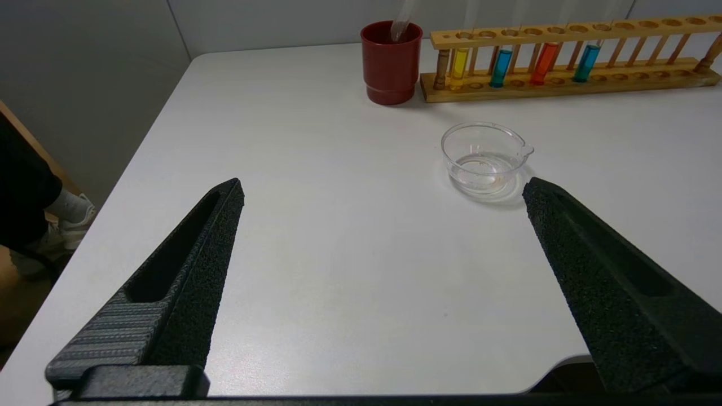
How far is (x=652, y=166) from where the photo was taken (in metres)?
0.392

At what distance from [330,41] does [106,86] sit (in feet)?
1.584

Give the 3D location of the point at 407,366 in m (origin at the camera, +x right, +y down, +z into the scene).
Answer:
(0.037, 0.122, 0.266)

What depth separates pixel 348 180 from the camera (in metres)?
0.406

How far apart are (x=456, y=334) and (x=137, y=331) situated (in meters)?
0.256

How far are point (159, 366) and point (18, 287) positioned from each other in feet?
5.614

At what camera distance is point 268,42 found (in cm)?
66.8

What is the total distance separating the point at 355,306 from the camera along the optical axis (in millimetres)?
302

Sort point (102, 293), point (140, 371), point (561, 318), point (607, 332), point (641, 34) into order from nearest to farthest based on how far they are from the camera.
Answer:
1. point (140, 371)
2. point (607, 332)
3. point (561, 318)
4. point (102, 293)
5. point (641, 34)

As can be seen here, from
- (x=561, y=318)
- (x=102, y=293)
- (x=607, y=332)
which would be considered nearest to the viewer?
(x=607, y=332)

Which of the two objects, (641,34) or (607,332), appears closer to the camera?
(607,332)

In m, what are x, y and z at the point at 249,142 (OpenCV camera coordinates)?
(-0.138, -0.073, 0.463)

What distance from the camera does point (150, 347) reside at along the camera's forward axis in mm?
66

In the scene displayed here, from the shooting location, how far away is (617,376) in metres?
0.078

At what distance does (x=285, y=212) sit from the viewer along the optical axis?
379mm

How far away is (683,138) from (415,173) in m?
0.319

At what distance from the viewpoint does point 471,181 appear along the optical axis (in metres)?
0.390

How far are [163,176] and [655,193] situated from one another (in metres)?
0.537

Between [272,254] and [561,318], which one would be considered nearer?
[561,318]

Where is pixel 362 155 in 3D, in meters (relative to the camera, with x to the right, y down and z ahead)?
(0.007, -0.053, 0.434)

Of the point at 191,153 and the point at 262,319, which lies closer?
the point at 262,319

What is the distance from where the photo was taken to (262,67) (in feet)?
1.955

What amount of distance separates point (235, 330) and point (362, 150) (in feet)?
0.800
